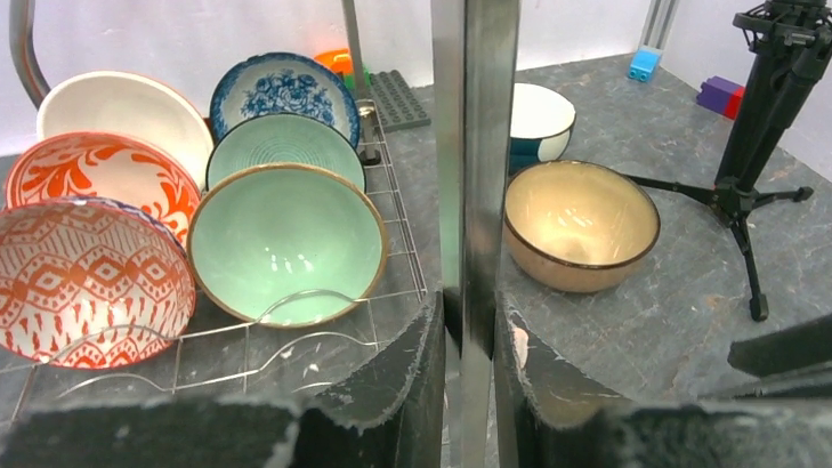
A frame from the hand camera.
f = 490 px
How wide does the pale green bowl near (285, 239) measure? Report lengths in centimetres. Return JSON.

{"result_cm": 12.4}

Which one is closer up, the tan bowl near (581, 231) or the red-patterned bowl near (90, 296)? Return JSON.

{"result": "red-patterned bowl"}

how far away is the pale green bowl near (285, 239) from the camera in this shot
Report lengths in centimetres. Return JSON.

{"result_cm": 34.6}

